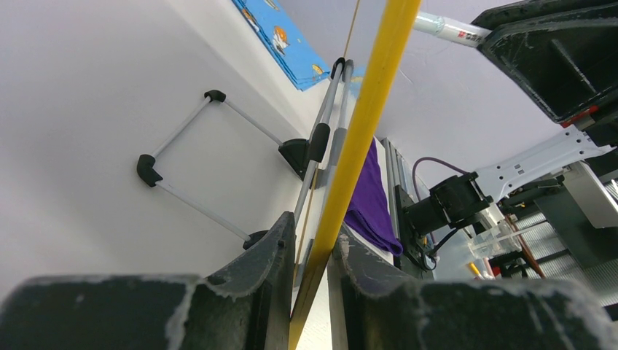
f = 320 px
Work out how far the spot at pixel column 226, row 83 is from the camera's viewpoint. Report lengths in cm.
37.7 cm
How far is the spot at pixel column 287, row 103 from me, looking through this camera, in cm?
48.0 cm
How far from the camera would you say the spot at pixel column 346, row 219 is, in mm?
425 mm
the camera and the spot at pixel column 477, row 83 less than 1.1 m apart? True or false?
true
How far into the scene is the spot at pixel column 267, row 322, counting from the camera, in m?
0.064 m
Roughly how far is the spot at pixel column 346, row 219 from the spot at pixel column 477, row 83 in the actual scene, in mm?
552 mm
